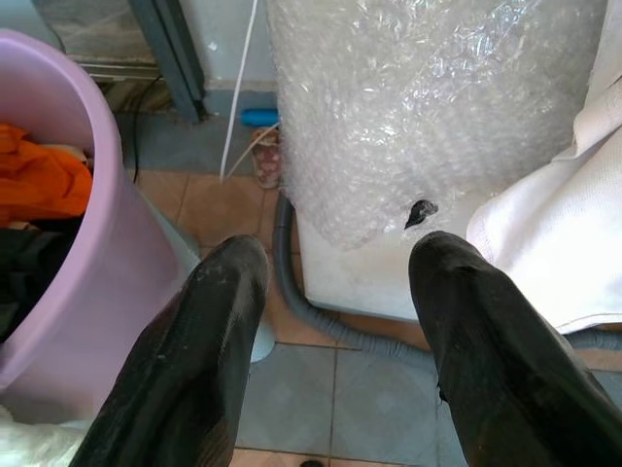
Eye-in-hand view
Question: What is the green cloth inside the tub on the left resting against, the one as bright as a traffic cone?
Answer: The bright cloth is orange, not green.

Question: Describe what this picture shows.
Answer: Two dark gripper fingers reach over a tiled floor toward a white object covered in bubble wrap, with a tub of clothes on the left and a pale cloth on the right.

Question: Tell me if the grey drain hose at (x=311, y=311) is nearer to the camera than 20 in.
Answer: No

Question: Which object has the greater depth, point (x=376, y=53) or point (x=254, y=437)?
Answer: Point (x=254, y=437)

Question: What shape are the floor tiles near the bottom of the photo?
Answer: They look square.

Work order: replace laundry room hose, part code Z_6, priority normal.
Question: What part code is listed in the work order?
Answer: The part code listed is Z_6.

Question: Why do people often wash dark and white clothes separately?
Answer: They do it so that dye from the dark clothes doesn't stain the white ones.

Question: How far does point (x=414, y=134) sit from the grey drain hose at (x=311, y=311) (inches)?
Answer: 24.0 in

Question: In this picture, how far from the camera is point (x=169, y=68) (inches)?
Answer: 34.5 in

